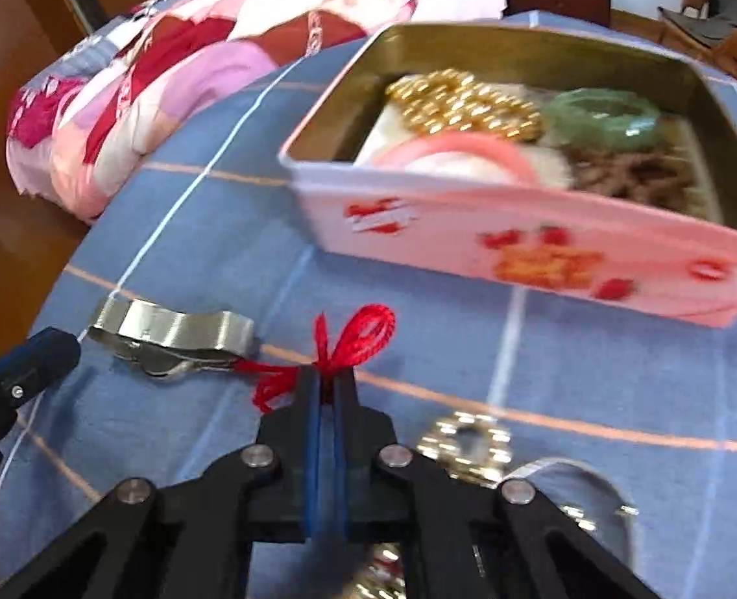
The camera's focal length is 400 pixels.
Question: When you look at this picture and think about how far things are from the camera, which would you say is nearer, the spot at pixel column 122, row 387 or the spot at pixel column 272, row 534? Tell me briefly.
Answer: That would be the spot at pixel column 272, row 534.

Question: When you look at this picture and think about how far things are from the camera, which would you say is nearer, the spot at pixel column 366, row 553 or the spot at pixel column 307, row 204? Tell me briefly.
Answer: That would be the spot at pixel column 366, row 553.

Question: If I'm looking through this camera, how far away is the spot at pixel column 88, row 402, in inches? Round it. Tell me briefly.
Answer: 6 in or so.

